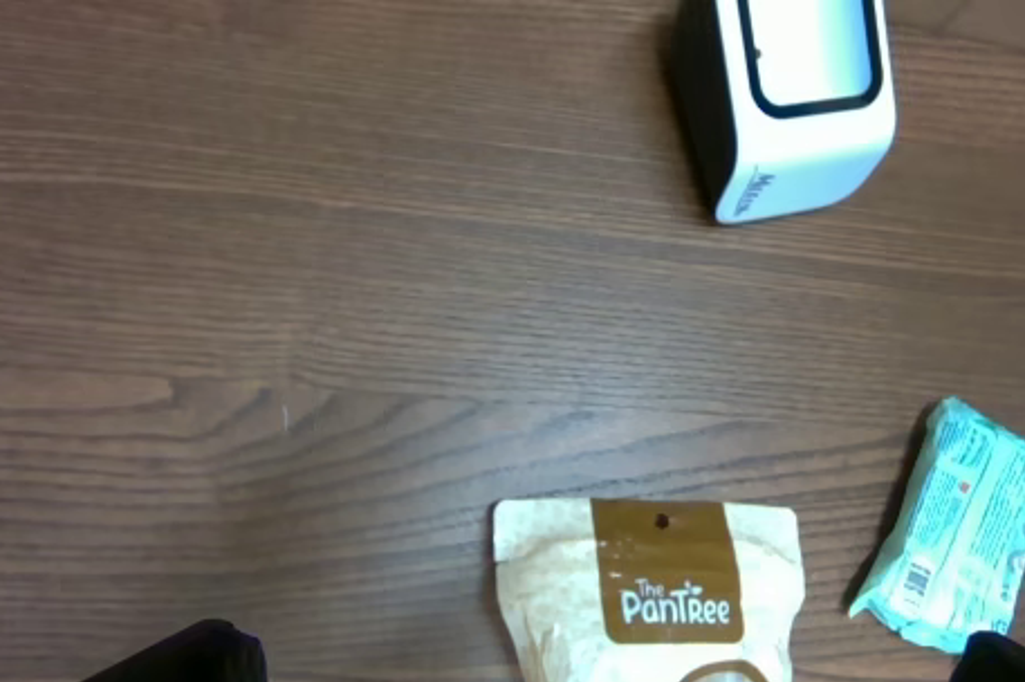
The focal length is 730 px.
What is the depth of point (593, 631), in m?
0.298
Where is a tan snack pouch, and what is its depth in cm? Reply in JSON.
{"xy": [651, 586], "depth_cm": 31.6}
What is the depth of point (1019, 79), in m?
0.459
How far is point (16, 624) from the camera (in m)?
0.284
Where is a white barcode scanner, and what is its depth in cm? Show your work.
Position in the image: (781, 70)
Edges: (682, 115), (893, 90)
Apparent span = √((893 - 682)² + (115 - 90)²) = 212 px
Physical span ≈ 10.3 cm
Distance = focal length × physical span / apparent span = 730 × 10.3 / 212 = 35.5 cm
